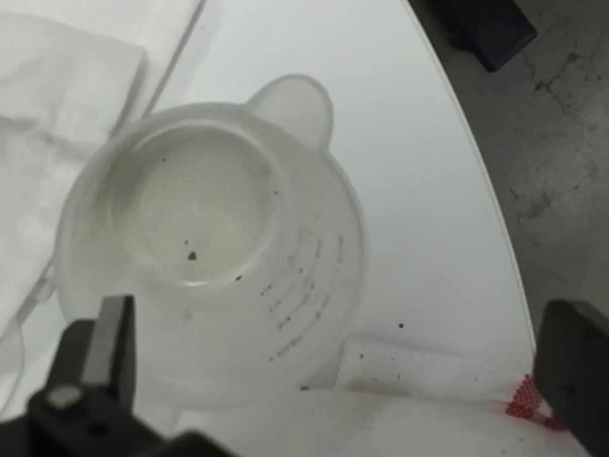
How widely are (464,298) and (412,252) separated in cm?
2.7

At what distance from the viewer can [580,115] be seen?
107.1cm

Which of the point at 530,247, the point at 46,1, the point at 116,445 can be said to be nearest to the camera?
the point at 116,445

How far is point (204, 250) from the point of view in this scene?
255 millimetres

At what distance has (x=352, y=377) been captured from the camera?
28.4 centimetres

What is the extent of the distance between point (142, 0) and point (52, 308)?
0.380ft

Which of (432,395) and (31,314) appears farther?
(432,395)

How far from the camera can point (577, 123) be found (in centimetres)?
107.2

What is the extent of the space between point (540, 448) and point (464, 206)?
8.8 centimetres

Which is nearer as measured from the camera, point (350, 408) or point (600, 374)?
point (600, 374)

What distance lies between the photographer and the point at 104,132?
0.226m

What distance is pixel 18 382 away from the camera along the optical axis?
10.57 inches

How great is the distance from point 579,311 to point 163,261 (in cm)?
13.9

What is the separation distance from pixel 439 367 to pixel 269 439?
2.75 inches

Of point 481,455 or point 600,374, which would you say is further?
point 481,455

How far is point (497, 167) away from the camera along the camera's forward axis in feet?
3.488

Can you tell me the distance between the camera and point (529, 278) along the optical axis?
3.610 ft

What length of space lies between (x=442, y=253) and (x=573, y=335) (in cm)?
13.0

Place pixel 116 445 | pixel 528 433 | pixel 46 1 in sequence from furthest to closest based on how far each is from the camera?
pixel 528 433 > pixel 46 1 > pixel 116 445

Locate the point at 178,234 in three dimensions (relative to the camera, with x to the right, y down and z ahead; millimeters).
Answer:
(-44, 2, 253)

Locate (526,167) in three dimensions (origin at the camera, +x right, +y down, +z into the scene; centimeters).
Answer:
(29.9, -8.3, 107.1)

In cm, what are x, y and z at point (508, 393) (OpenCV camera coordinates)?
(7.5, 6.1, 28.9)

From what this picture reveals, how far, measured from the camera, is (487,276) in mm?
291
